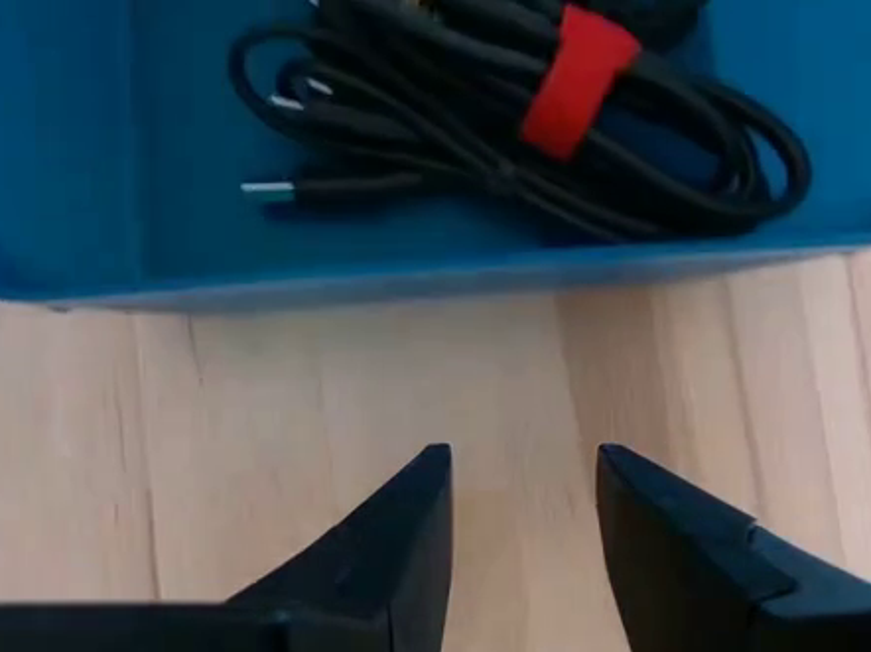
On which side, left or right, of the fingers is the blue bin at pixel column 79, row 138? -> left
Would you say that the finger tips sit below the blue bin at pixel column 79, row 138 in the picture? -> yes
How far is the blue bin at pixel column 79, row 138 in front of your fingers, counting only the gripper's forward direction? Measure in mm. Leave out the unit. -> 58
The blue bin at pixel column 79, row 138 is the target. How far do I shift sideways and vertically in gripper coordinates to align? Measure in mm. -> left 101; up 52
